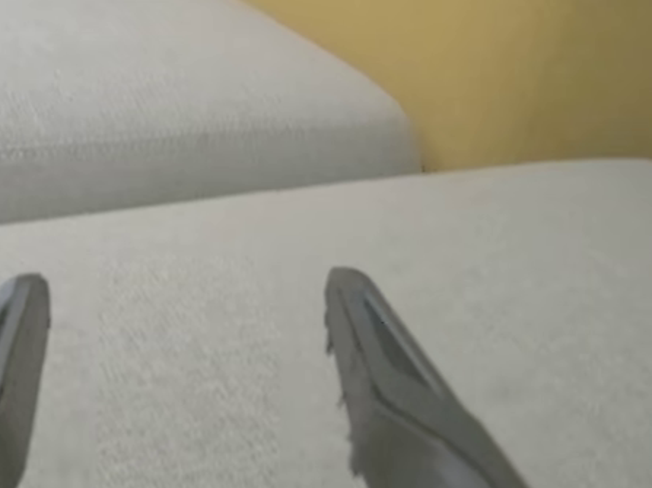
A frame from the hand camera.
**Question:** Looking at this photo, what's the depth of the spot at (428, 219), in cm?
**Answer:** 42.1 centimetres from the camera.

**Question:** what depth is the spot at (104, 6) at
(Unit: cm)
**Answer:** It's 72.1 centimetres away.

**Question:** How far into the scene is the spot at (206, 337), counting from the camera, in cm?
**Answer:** Approximately 27.5 centimetres.

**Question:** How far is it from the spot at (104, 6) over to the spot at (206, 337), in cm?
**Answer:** Around 56.3 centimetres.

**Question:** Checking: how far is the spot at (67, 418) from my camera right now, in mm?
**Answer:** It's about 222 millimetres away.

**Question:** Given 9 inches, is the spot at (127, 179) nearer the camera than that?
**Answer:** no

